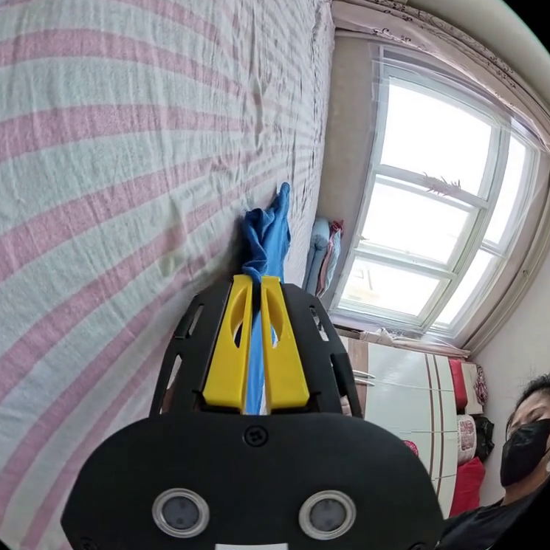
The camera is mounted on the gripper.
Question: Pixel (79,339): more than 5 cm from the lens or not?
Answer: Yes

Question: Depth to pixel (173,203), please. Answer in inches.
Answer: About 4.9 in from the camera.

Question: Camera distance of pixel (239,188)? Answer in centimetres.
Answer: It's roughly 23.0 cm from the lens.

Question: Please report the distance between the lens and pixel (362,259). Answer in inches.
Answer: 95.7 in, roughly.

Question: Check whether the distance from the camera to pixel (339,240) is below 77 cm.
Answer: No

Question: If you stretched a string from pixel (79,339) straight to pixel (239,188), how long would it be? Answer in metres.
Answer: Around 0.217 m.

